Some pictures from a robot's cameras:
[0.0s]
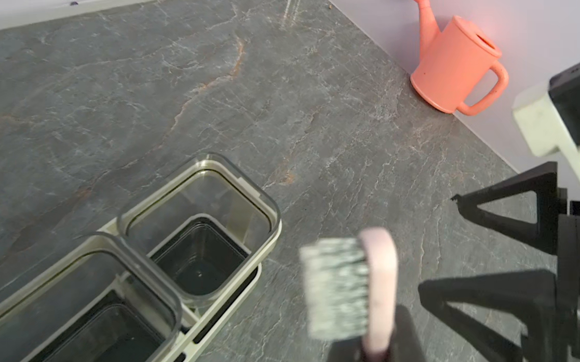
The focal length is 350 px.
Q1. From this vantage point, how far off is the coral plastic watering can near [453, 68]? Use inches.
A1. 18.9 in

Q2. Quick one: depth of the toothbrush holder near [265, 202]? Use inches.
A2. 10.5 in

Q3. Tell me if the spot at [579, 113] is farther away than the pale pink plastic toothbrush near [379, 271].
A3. Yes

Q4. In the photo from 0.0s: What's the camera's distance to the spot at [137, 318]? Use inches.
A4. 11.8 in

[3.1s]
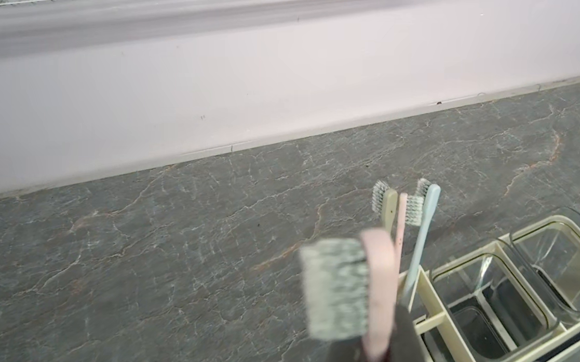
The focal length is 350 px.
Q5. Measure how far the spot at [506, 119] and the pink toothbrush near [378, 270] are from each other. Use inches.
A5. 22.5 in

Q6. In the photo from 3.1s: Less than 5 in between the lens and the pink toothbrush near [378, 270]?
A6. Yes

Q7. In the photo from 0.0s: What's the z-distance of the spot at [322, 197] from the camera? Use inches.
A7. 15.8 in

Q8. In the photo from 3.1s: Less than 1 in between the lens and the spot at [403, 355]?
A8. No

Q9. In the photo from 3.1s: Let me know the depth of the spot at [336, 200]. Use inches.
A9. 18.2 in

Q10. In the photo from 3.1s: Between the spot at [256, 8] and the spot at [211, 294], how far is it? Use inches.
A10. 12.9 in

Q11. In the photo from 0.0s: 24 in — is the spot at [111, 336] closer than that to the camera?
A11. Yes

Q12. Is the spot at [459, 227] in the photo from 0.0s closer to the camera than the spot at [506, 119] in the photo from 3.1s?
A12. Yes

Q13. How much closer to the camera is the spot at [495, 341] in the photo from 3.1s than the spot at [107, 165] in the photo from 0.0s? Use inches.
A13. 2.0 in

